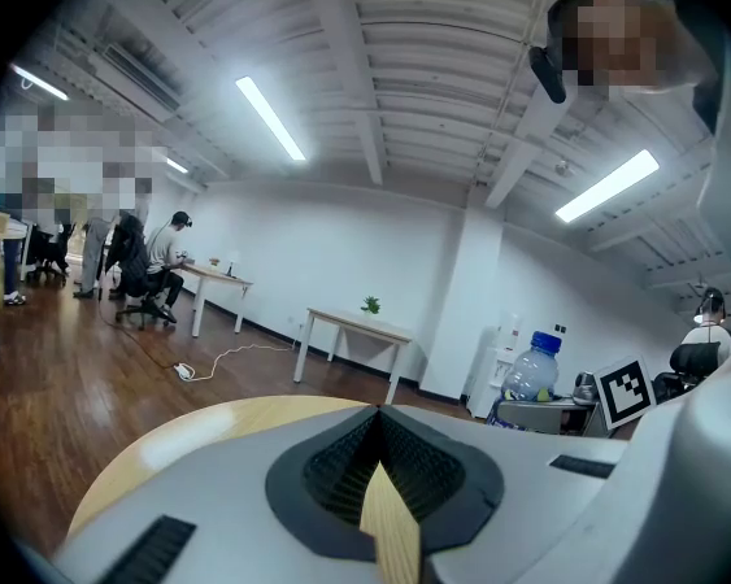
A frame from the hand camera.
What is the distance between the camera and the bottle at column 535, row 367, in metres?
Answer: 0.19 metres.
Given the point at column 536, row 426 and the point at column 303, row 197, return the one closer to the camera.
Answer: The point at column 536, row 426.
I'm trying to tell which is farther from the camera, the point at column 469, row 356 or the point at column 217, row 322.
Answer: The point at column 217, row 322.
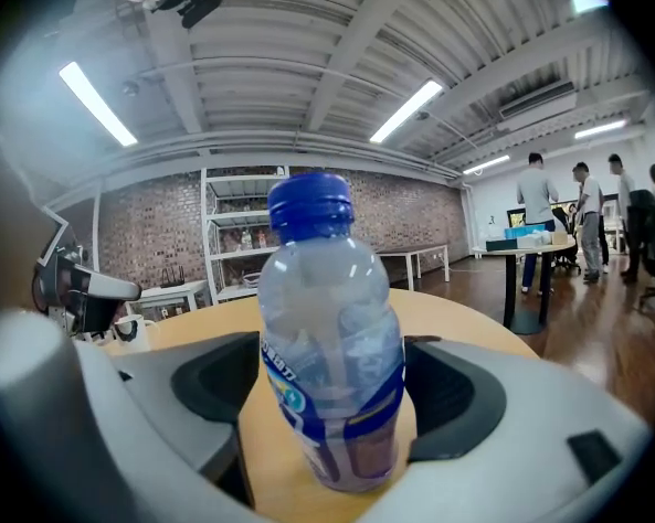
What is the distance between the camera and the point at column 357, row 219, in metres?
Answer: 2.86 metres.
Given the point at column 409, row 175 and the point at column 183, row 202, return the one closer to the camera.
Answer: The point at column 183, row 202.
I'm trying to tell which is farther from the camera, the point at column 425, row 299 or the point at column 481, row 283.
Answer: The point at column 481, row 283.
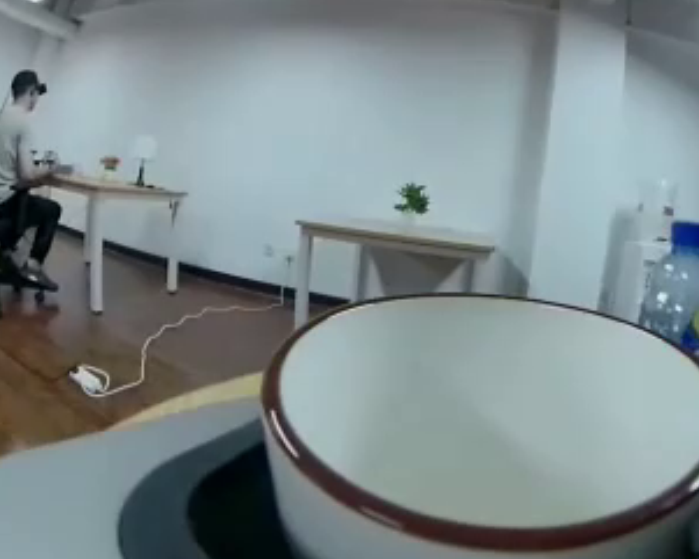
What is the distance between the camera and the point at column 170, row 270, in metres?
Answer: 2.82 metres.
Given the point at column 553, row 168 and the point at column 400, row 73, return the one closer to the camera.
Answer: The point at column 553, row 168.
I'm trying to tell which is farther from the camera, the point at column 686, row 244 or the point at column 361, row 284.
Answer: The point at column 361, row 284.
